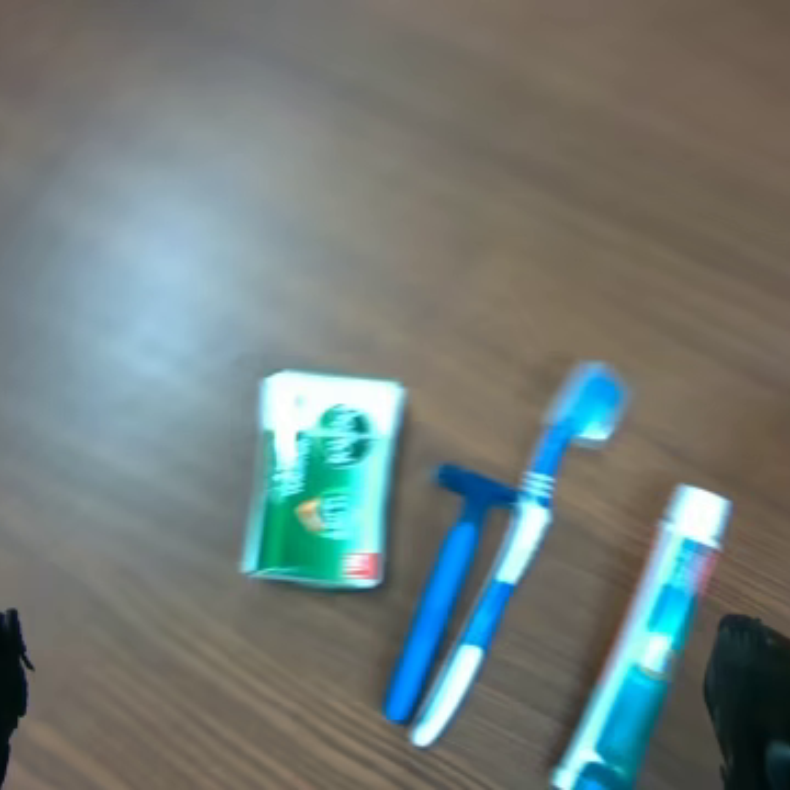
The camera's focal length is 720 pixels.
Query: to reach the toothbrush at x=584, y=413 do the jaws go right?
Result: Yes.
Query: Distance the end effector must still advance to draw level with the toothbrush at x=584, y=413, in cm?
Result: 22.1 cm.
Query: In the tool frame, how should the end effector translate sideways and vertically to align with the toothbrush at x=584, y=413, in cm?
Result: Right 9.9 cm, down 7.9 cm.
